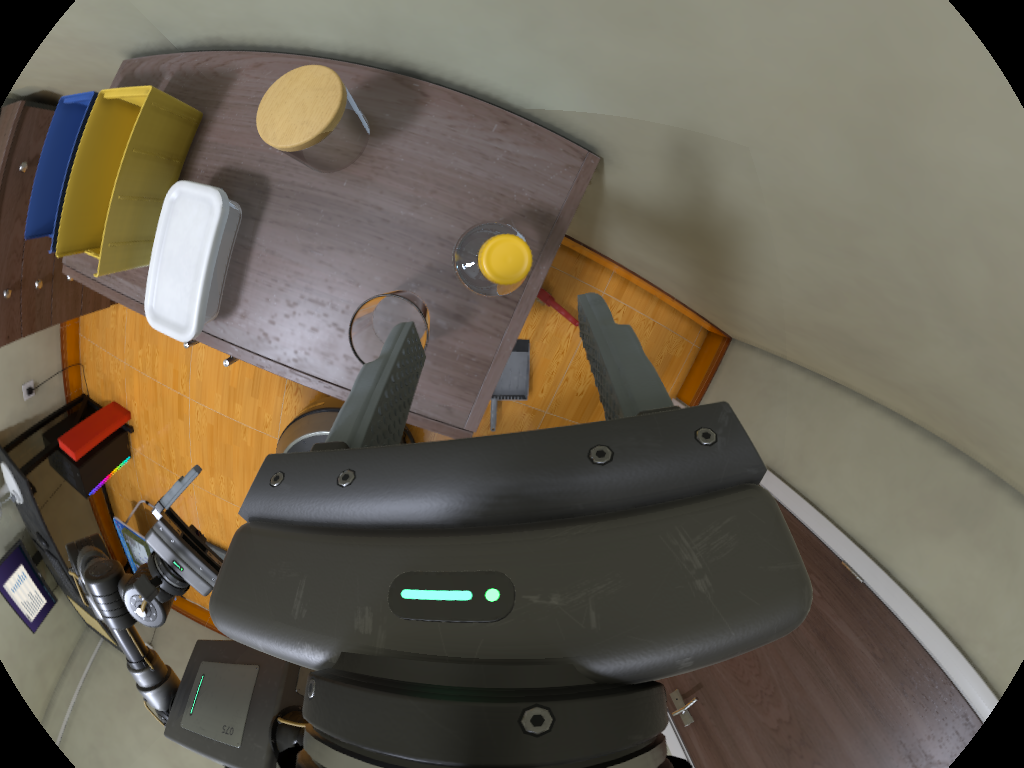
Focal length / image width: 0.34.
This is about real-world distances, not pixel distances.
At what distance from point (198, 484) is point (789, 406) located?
2.543 meters

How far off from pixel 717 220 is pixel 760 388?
2.992 feet

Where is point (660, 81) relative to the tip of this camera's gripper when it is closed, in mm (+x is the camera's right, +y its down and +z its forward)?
(125, -216, 37)

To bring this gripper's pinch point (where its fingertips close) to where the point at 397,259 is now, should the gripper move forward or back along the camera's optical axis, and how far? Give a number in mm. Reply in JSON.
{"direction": "forward", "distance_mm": 227}

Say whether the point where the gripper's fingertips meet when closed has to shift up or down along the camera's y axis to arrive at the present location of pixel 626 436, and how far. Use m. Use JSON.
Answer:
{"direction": "down", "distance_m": 0.035}

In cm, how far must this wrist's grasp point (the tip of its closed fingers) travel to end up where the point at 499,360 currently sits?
29.1

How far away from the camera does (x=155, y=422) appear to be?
1.067 m

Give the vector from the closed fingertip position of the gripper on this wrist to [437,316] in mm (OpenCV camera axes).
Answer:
(-83, -56, 259)

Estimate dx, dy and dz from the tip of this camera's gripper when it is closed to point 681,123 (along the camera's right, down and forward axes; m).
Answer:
(0.161, -0.212, 0.080)

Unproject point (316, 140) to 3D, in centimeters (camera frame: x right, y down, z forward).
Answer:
(-17.4, -21.7, 22.4)

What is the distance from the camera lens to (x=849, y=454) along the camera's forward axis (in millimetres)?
638

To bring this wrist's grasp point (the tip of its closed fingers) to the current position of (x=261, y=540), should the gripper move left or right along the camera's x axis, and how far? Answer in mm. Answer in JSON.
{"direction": "left", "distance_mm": 44}

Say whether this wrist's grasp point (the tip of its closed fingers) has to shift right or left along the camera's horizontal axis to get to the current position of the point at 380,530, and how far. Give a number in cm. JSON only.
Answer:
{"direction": "left", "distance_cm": 1.7}

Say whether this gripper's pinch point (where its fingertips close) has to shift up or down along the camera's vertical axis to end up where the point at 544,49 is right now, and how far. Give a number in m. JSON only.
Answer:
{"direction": "up", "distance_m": 0.262}

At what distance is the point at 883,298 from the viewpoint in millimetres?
243

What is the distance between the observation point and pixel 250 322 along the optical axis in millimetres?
365

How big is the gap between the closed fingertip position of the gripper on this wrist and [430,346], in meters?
0.287

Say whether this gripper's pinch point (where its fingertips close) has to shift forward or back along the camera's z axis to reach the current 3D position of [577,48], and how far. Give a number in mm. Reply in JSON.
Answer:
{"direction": "forward", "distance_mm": 36}

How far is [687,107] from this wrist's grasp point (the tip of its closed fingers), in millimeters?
263

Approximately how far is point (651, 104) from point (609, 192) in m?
0.285
